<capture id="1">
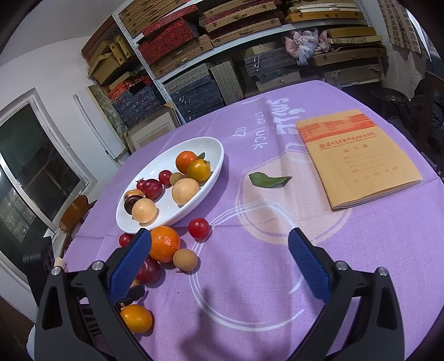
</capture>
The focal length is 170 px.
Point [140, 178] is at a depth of 39.8 centimetres.
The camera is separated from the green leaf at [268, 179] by 22.8 centimetres.
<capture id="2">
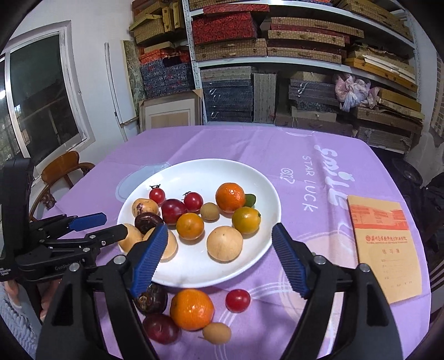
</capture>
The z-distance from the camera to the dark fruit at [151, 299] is 15.0 centimetres.
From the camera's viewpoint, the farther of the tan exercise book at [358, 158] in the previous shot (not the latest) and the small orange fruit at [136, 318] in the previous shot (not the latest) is the tan exercise book.
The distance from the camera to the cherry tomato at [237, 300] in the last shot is 14.7 centimetres.
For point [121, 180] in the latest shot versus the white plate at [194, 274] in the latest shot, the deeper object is point [121, 180] in the latest shot.
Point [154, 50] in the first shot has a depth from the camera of 91.0 centimetres.
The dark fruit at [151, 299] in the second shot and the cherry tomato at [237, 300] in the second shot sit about 9.8 centimetres from each other.
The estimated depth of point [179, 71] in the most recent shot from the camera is 121.0 centimetres.
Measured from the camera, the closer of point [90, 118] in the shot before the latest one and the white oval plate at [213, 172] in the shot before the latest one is the white oval plate at [213, 172] in the shot before the latest one.
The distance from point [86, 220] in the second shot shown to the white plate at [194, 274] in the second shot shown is 16.4 centimetres.
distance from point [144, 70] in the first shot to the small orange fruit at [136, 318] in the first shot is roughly 220.1 centimetres
